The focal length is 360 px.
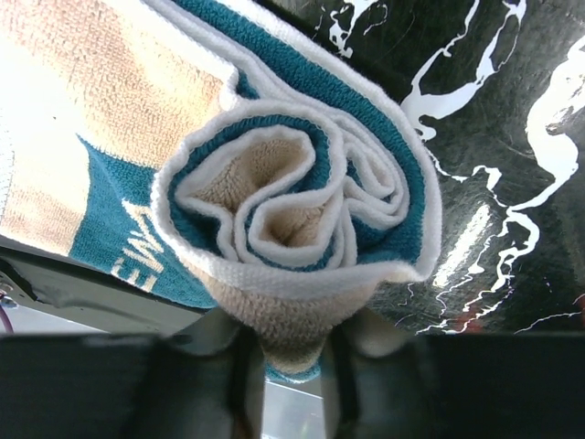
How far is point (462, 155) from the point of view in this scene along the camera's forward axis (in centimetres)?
13.0

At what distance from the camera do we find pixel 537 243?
152 mm

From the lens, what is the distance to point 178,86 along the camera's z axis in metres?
0.117

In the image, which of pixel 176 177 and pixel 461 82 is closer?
pixel 176 177

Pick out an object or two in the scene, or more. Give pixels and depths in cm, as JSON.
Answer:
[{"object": "spiral roll", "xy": [292, 197], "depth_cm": 8.8}]

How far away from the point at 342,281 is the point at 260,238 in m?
0.022

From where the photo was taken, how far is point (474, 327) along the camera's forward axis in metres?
0.213

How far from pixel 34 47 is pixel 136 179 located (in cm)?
5.3

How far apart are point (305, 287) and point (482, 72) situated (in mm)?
86

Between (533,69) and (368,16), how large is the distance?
0.166 ft

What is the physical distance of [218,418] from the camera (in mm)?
64

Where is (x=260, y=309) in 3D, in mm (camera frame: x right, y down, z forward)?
(-8, 20, 84)

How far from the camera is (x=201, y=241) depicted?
87 millimetres

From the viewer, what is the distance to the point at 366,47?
0.365 ft

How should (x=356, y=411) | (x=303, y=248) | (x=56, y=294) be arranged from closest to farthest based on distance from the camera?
1. (x=356, y=411)
2. (x=303, y=248)
3. (x=56, y=294)

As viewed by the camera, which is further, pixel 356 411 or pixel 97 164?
pixel 97 164

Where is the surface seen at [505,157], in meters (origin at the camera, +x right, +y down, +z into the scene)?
(0.075, -0.023, 0.127)

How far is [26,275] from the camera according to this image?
0.347 meters
